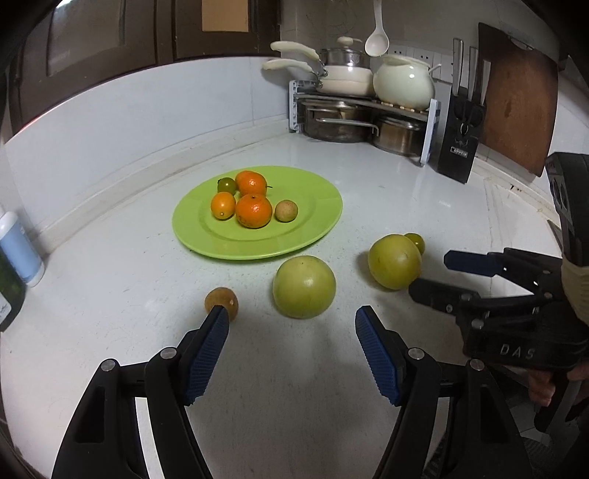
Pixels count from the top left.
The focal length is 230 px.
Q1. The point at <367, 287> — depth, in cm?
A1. Roughly 20.3 centimetres.

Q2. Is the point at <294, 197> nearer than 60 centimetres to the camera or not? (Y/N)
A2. Y

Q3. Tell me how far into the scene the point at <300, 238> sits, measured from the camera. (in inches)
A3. 9.0 inches, roughly.

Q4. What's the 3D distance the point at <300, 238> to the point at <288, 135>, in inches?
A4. Somewhere around 19.9 inches.

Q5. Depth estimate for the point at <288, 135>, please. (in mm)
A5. I'd say 612 millimetres.

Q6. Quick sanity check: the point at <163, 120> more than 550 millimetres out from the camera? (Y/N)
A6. N

